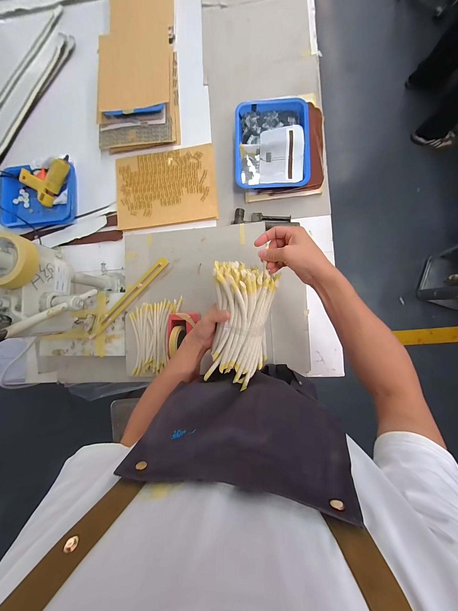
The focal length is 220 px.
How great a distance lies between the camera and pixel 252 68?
28.40 inches

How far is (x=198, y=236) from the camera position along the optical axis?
2.209ft

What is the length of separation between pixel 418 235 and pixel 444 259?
18.0 centimetres

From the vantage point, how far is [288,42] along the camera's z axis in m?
0.708

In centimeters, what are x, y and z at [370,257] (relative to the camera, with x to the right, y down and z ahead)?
(89.1, -30.2, 138.4)

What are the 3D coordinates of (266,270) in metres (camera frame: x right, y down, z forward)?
(0.069, -0.064, 0.410)

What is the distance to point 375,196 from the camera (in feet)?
4.422

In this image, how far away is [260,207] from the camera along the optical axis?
2.437ft

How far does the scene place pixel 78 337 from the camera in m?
0.705

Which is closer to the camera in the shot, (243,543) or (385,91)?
(243,543)

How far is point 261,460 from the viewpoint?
25.4cm

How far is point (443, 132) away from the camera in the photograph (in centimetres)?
118.3

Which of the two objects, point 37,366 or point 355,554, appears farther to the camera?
point 37,366

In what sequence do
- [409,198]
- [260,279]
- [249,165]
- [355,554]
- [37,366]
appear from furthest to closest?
[409,198]
[37,366]
[249,165]
[260,279]
[355,554]

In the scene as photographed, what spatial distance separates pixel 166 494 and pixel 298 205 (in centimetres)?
77.6

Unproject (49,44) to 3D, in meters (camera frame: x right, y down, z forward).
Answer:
(-0.651, -0.943, 0.796)

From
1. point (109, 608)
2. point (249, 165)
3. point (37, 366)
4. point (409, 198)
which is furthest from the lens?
point (409, 198)

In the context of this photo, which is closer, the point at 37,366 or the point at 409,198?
the point at 37,366

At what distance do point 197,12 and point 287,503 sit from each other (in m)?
1.314

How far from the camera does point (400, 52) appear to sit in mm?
1310

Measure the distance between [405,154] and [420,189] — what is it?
0.805 ft

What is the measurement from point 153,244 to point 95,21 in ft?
2.930

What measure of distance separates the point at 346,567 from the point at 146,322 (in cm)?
60.8
